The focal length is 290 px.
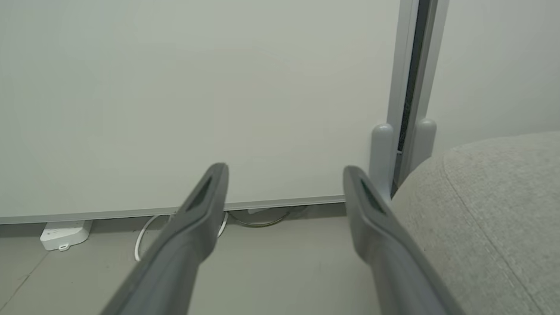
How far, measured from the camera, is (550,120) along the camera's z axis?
541mm

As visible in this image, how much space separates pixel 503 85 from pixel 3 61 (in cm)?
85.2

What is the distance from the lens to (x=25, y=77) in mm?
482

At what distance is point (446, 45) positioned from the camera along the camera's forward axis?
0.47 m

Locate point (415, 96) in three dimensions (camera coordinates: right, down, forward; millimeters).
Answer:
(246, -110, 520)

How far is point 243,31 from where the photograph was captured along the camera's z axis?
450 millimetres

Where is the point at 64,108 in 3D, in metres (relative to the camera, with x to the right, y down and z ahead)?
(-0.378, -0.085, 0.512)

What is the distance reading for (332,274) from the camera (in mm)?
553

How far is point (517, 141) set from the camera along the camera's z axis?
0.27 meters

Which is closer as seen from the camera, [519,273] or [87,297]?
[519,273]

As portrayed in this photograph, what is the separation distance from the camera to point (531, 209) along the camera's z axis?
0.605 ft

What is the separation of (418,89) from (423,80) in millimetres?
17

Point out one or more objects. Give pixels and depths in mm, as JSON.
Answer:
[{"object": "seat", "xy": [553, 232], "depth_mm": 165}, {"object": "white power adapter", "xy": [64, 235], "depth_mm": 655}, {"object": "white wall panel", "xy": [147, 64], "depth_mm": 475}]

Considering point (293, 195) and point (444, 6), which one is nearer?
point (444, 6)

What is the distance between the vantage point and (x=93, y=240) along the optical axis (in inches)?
26.60

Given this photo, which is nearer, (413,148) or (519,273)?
(519,273)

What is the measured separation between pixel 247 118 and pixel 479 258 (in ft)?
1.36

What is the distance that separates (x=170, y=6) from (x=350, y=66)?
292 millimetres
